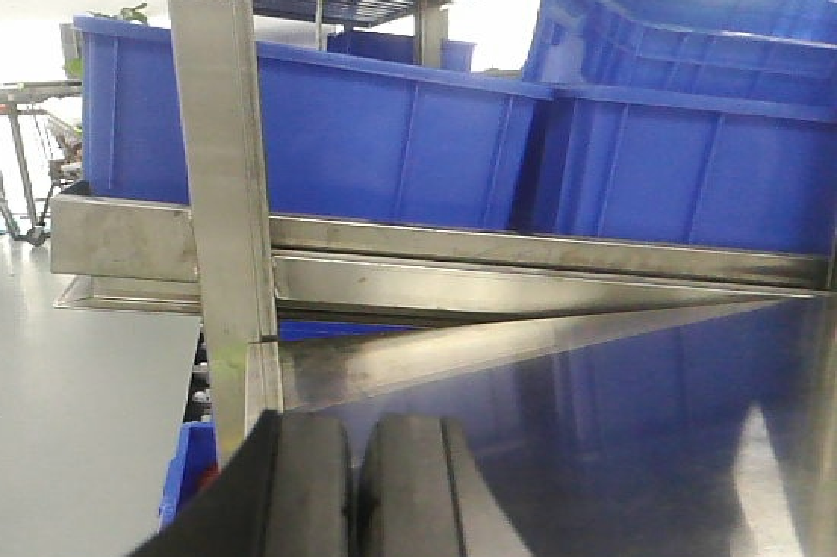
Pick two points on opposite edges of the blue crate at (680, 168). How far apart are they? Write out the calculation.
Real size ≈ 14.4 cm
Endpoints: (674, 243), (686, 95)
Apparent size = √((686 − 674)² + (243 − 95)²) = 148 px
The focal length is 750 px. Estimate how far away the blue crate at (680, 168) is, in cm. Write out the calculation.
Distance from the camera = focal length × real size / apparent size = 750 × 14.4 / 148 = 73.0 cm
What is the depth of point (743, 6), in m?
1.011
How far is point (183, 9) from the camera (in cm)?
55.5
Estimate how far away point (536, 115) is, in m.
0.781
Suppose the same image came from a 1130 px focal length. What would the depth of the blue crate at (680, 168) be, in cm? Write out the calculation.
Distance from the camera = focal length × real size / apparent size = 1130 × 14.4 / 148 = 109.9 cm
